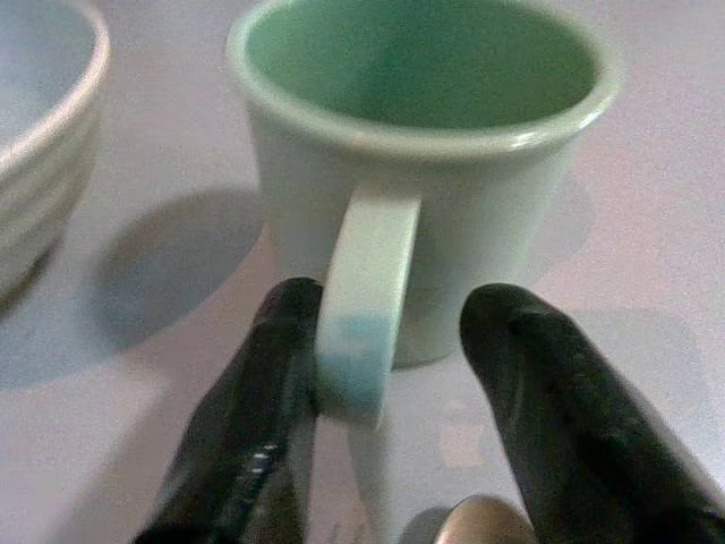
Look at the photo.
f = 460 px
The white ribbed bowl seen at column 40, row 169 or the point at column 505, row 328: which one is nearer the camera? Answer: the point at column 505, row 328
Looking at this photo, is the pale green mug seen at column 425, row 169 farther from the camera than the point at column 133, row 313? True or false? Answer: false
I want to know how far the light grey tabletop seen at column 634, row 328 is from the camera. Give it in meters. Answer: approximately 0.14 metres
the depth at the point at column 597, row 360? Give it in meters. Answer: approximately 0.07 metres
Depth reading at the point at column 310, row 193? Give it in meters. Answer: approximately 0.09 metres
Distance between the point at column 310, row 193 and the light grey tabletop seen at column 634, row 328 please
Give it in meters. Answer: approximately 0.11 metres
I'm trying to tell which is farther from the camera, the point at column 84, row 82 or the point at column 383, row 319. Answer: the point at column 84, row 82
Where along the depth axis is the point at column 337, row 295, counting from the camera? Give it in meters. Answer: approximately 0.07 metres
